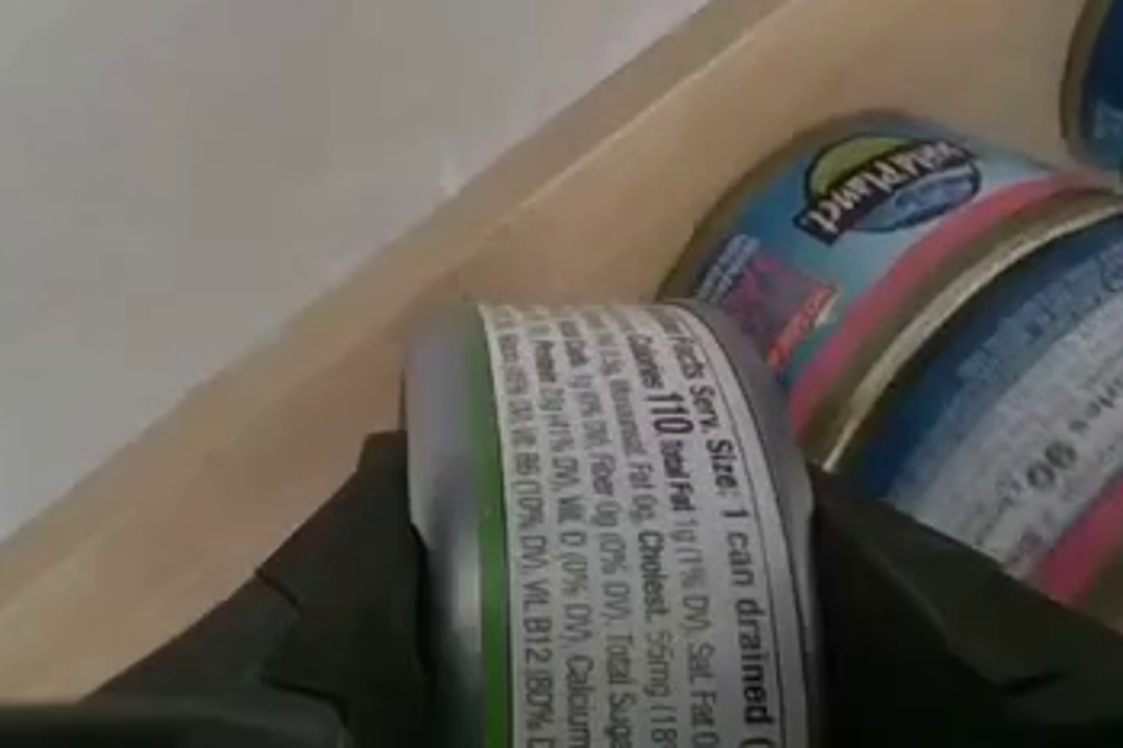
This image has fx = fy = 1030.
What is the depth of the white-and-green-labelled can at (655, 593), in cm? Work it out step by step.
Actual span ≈ 3.1 cm
Edges: (434, 597), (809, 591)
Span in the image = √((809 - 434)² + (597 - 591)²) = 375 px
Depth = focal length · actual span / span in the image = 1030 · 3.1 / 375 = 8.5 cm
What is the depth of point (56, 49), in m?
0.24
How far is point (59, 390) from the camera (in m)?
0.29
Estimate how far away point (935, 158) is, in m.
0.16
